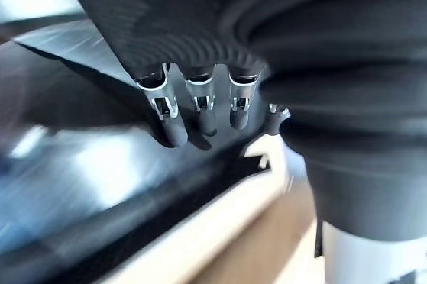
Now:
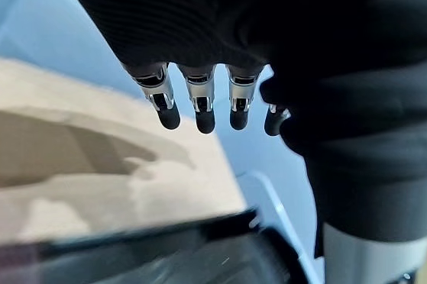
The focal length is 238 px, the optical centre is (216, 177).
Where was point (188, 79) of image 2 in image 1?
on the gripper
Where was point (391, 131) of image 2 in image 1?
on the gripper
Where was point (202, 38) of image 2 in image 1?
on the gripper
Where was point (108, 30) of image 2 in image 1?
on the gripper
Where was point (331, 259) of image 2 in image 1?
on the gripper
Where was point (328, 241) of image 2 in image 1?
on the gripper
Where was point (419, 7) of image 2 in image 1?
on the gripper
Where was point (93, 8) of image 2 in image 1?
on the gripper
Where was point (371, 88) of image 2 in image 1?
on the gripper
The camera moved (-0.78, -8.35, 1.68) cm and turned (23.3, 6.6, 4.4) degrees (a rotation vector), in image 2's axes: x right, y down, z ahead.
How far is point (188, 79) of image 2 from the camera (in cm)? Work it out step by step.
Match in image 1: it moves with the camera, so can't triangulate
Depth ≈ 13.4 cm
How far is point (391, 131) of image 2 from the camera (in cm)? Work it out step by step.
Match in image 1: it moves with the camera, so can't triangulate
Depth ≈ 4.9 cm
